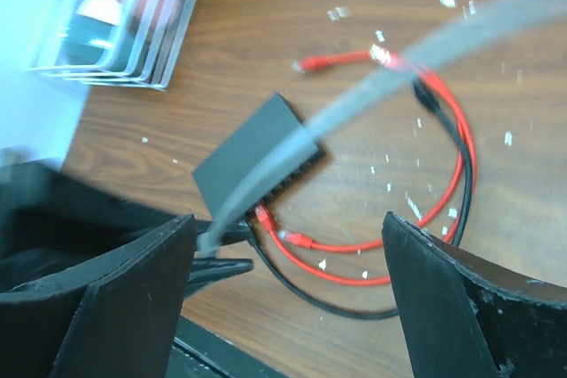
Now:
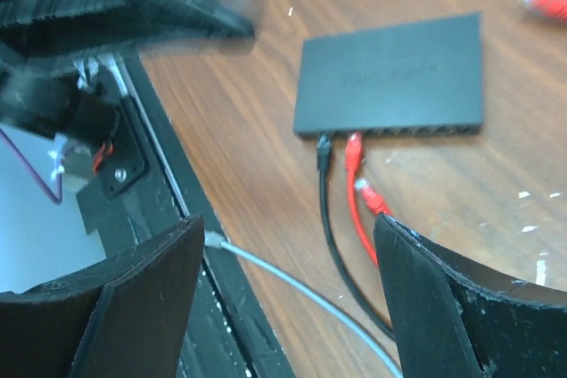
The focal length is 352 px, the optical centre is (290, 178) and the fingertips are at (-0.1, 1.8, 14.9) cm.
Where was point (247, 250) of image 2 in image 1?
[243, 337]
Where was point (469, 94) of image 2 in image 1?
[300, 137]
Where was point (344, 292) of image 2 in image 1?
[321, 313]
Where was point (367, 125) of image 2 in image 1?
[260, 195]
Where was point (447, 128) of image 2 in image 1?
[305, 164]
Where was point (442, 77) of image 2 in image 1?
[280, 137]
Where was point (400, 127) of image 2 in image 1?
[278, 182]
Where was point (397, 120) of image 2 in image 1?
[273, 180]
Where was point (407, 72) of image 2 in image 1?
[261, 148]
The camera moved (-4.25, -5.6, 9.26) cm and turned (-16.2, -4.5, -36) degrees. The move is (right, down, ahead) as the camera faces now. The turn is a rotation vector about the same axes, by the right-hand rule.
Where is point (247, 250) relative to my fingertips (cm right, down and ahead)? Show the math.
Match in image 1: (243, 337)
Lens distortion: small
With the camera's turn undone = (243, 337) rotated by (16.2, 4.5, 36) degrees = (223, 189)
Disparity in y = 189 − 250 = -61 px
Pixels from centre = 189 − 178 = 11 px
Depth = (focal length × move down − pixels from centre × move ahead) ÷ disparity = (352 × (-5.6) − 11 × 9.26) ÷ (-61) = (-1971.2 − 101.86) ÷ (-61) = -2073.06 ÷ (-61) = 34.0 cm
Right of the camera = (x − centre x) × depth ÷ focal length = (247 − 290) × 34.0 ÷ 352 = -4.2 cm
Down from the camera = (y − centre y) × depth ÷ focal length = (250 − 178) × 34.0 ÷ 352 = 7.0 cm
From the fingertips = (right, down, depth) − fingertips = (-4.2, 7.0, 34.0) − (-0.1, 1.8, 14.9) = (-4.1, 5.2, 19.1) cm
Between the fingers? no
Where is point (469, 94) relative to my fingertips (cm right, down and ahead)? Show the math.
Match in image 1: (300, 137)
Lens distortion: small
With the camera's turn undone = (300, 137) rotated by (16.2, 4.5, 36) degrees = (384, 60)
Disparity in x = 384 − 469 = -85 px
Pixels from centre = 384 − 290 = 94 px
Depth = (focal length × move right − pixels from centre × move ahead) ÷ disparity = (352 × (-4.25) − 94 × 9.26) ÷ (-85) = (-1496 − 870.44) ÷ (-85) = -2366.44 ÷ (-85) = 27.8 cm
Right of the camera ≈ 14.2 cm
Down from the camera ≈ -6.8 cm
From the fingertips = (right, down, depth) − fingertips = (14.2, -6.8, 27.8) − (-0.1, 1.8, 14.9) = (14.3, -8.6, 12.9) cm
Between the fingers? no
